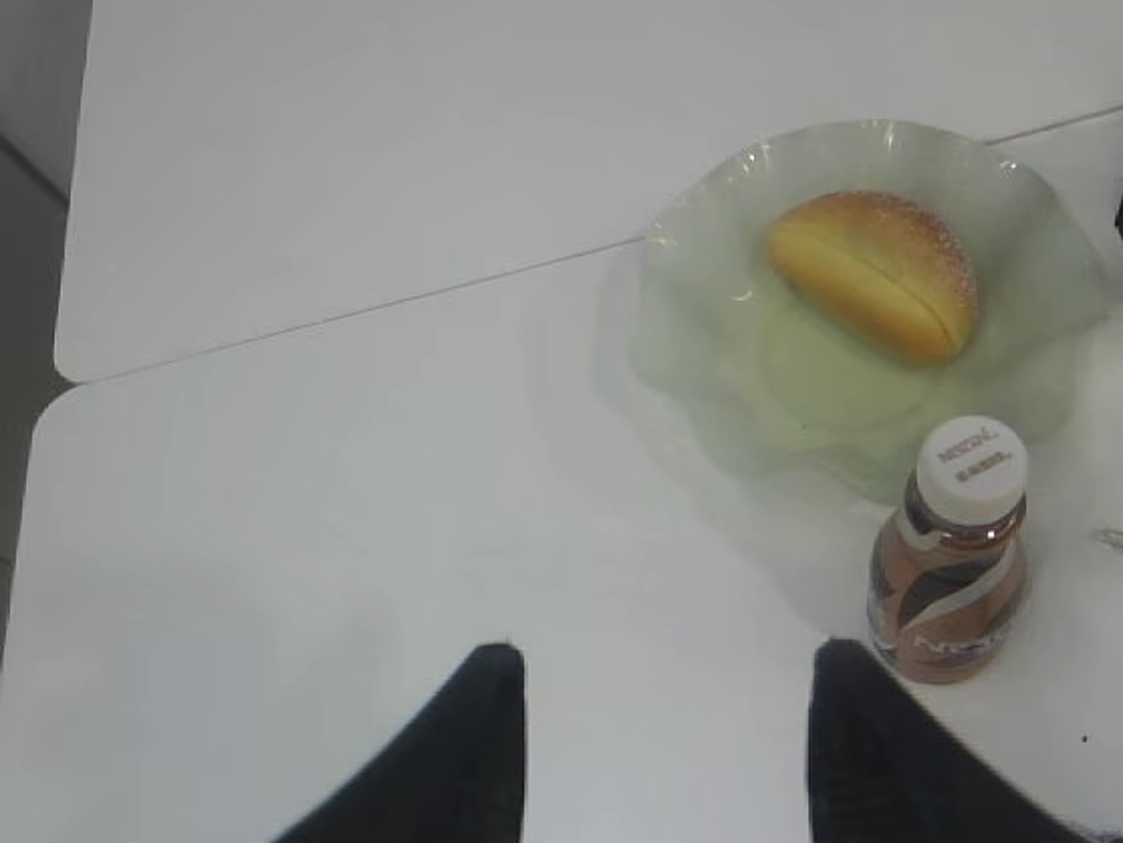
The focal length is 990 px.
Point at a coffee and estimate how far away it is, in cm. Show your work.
Pixel: (952, 555)
Edge pixels: (874, 551), (1025, 551)
Apparent size = 1025 − 874 = 151 px
Real size ≈ 5.3 cm
Distance = focal length × real size / apparent size = 990 × 5.3 / 151 = 34.7 cm
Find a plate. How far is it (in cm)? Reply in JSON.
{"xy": [686, 341], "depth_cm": 50.4}
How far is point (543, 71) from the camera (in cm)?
66.0
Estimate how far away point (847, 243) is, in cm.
48.3
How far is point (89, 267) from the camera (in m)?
0.646
